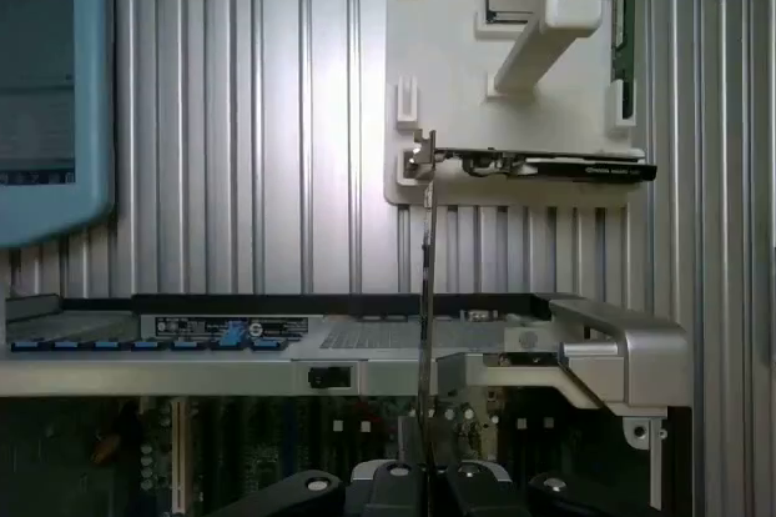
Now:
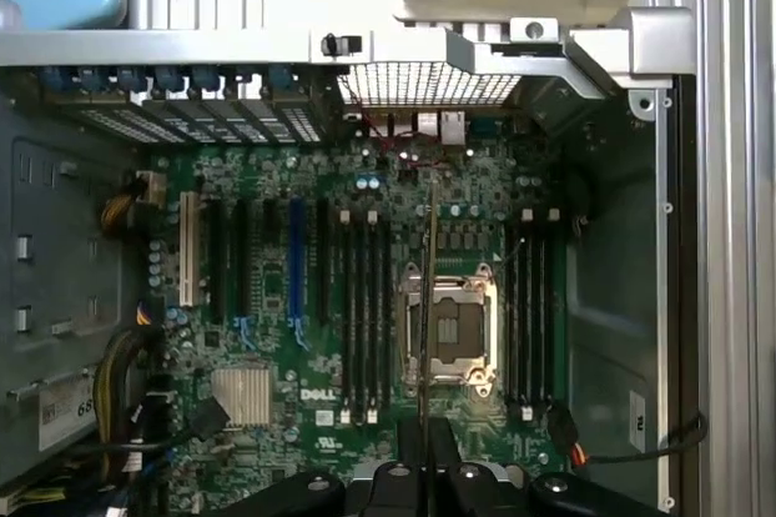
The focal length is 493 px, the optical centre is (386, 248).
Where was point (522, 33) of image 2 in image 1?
[515, 341]
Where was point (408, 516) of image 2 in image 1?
on the gripper
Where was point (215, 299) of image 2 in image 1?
[208, 498]
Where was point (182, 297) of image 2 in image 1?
[175, 504]
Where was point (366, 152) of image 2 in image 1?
hidden
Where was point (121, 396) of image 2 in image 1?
out of view
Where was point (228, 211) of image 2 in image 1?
[221, 410]
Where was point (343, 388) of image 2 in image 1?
out of view
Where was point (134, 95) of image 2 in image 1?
hidden
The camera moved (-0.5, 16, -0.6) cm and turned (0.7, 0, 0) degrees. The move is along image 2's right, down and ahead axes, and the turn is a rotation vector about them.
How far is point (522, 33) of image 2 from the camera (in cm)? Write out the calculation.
Match in image 1: (515, 341)
Lens distortion: small
With the camera's turn undone = (515, 341) rotated by (-0.7, 0, 0) degrees = (515, 347)
Shift in y = 347 - 33 = 314 px
Pixels from centre = 347 - 248 = 99 px
Depth = (focal length * move down - pixels from centre * move ahead) / shift = (493 * 16 - 99 * (-0.6)) / 314 = (7888 - (-59.4)) / 314 = 7947.4 / 314 = 25.3 cm
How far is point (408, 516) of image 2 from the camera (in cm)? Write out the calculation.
Match in image 1: it moves with the camera, so can't triangulate
Depth ≈ 8.7 cm
